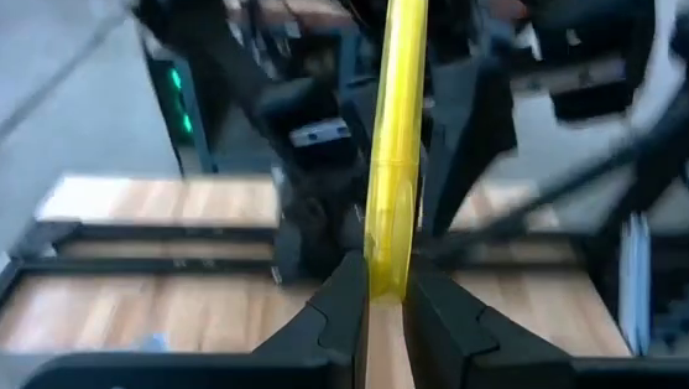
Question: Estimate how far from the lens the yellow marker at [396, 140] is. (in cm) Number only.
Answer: 8.8

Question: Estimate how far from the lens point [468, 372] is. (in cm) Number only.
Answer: 6.1

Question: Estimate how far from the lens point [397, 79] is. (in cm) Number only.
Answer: 9.0

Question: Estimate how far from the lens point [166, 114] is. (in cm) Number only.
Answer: 165.1

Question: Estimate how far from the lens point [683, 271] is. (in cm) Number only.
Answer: 51.7

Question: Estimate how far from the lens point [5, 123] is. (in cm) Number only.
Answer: 192.9

